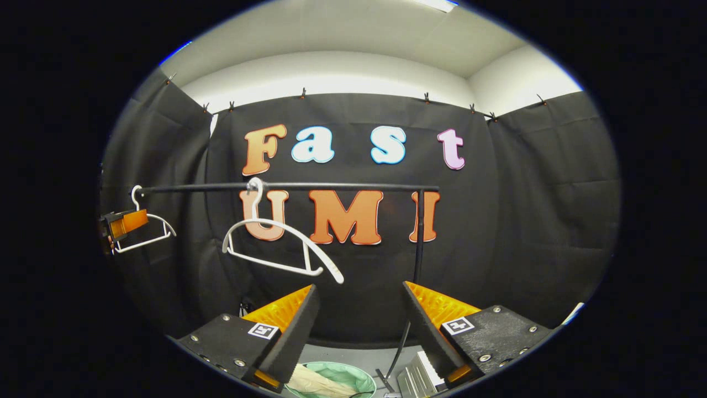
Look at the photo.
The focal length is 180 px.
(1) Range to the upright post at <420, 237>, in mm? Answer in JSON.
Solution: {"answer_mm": 478}
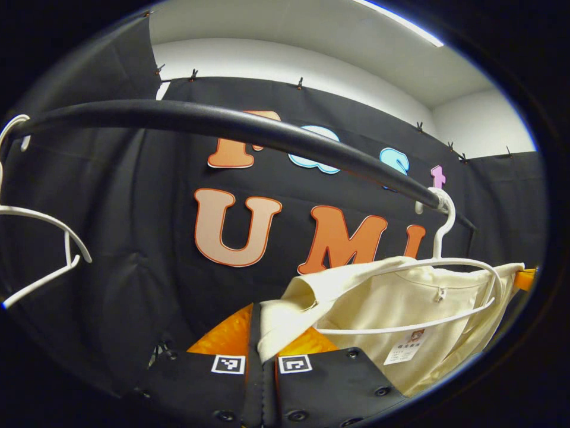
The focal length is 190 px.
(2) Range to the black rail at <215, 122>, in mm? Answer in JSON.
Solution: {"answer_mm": 73}
